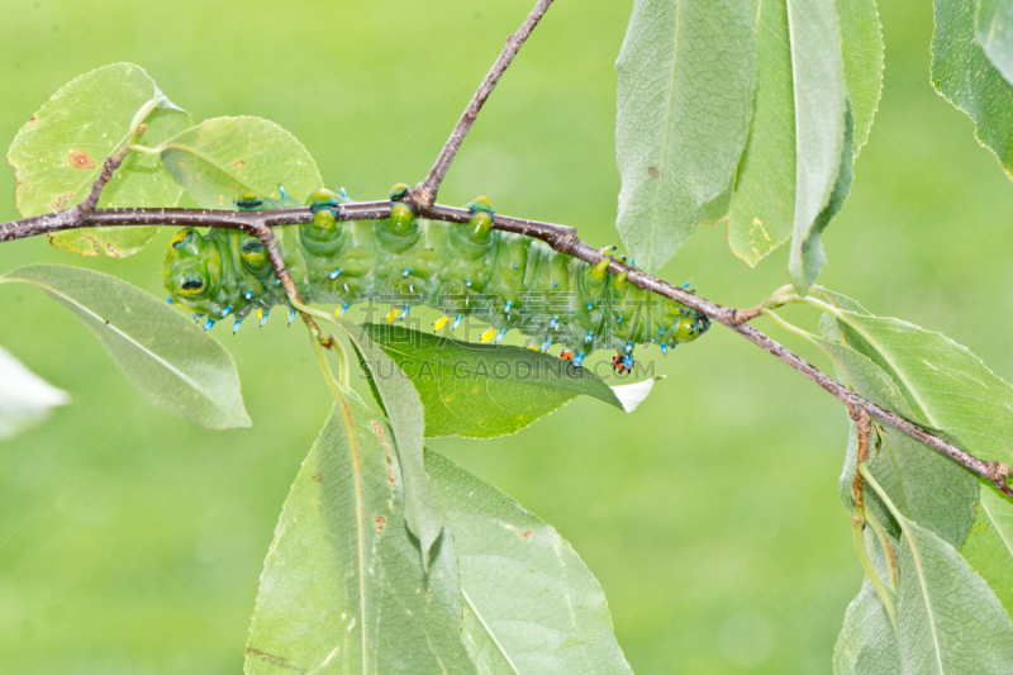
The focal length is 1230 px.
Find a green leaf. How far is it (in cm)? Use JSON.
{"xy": [484, 381], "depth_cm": 19.9}
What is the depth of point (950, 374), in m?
0.20
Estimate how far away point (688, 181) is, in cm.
19.6
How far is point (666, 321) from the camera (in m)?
0.23
